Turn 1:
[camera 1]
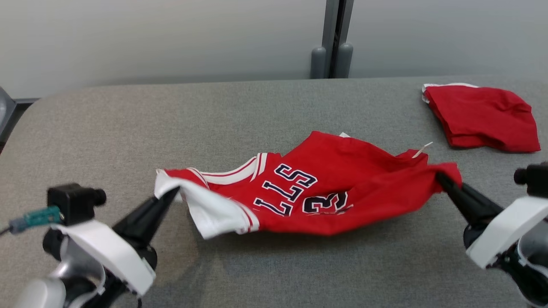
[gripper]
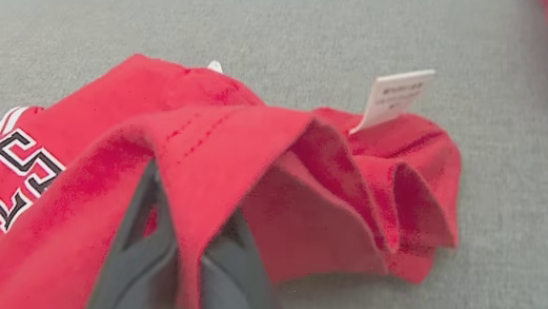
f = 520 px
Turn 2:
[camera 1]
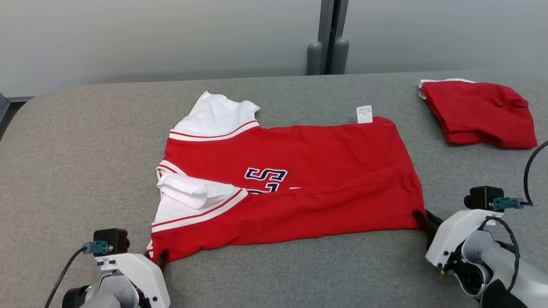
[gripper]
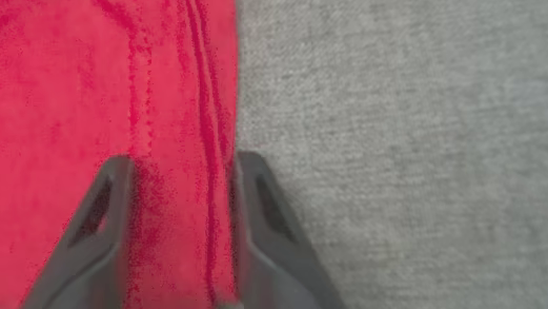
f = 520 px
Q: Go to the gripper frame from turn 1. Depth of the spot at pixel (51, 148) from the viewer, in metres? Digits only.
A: 0.302
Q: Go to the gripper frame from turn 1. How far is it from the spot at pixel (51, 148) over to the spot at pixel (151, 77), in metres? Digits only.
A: 0.076
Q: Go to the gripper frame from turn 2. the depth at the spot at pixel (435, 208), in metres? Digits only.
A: 0.095
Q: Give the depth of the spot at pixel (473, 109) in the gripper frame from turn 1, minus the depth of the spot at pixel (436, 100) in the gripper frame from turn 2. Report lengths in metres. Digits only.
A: 0.189
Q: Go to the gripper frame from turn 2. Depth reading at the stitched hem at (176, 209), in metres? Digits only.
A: 0.097
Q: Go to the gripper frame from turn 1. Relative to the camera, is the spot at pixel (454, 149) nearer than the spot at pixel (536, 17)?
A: Yes
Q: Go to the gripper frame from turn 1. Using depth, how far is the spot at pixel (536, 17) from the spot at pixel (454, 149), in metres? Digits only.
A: 0.126
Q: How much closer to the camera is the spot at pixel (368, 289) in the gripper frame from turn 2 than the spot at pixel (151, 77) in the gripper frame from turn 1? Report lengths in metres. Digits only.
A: 0.213
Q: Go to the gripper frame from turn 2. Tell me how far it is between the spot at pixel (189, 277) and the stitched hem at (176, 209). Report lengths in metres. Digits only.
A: 0.013
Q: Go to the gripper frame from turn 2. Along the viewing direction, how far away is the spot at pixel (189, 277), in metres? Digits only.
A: 0.095
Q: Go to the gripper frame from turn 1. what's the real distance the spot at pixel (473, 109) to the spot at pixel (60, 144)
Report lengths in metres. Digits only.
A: 0.233
